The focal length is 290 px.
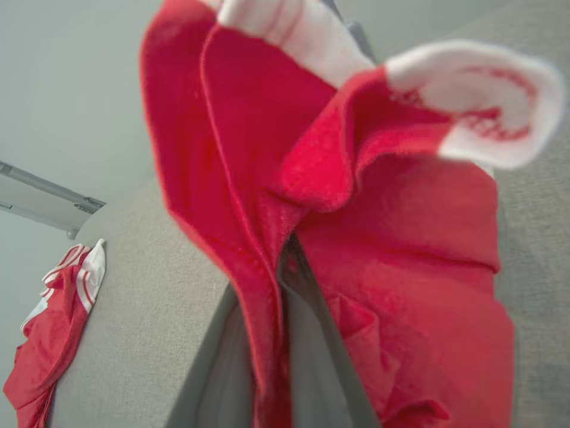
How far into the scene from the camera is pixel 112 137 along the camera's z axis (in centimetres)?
71.5

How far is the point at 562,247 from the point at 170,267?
0.328 m

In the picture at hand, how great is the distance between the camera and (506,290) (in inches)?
6.40

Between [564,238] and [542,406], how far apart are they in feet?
0.273

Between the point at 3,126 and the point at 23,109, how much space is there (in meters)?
0.104

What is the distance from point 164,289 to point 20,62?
586mm

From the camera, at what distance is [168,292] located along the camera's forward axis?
0.315 m

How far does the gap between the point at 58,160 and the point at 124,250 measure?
23.32 inches

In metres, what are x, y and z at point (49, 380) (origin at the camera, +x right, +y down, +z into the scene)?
(-0.337, 0.240, 0.382)

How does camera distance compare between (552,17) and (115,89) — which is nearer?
(552,17)

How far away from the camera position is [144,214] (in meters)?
0.415

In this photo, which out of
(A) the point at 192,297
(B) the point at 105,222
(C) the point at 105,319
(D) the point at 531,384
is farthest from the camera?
(B) the point at 105,222

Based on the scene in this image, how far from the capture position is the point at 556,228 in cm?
16.1

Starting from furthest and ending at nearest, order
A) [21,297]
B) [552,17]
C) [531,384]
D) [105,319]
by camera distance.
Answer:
1. [21,297]
2. [105,319]
3. [552,17]
4. [531,384]

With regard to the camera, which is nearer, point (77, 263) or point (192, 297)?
point (192, 297)

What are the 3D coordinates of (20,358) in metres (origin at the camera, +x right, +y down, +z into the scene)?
(-0.427, 0.235, 0.424)

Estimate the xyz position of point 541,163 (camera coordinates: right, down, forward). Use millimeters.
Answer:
(148, -29, 176)

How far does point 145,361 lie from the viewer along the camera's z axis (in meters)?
0.296

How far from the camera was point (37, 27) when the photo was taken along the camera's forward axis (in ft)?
1.540

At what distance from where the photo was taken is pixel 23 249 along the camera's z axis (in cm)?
76.9

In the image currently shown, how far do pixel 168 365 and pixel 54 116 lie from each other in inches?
27.14

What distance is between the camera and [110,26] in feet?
1.587

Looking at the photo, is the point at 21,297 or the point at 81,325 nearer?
the point at 81,325
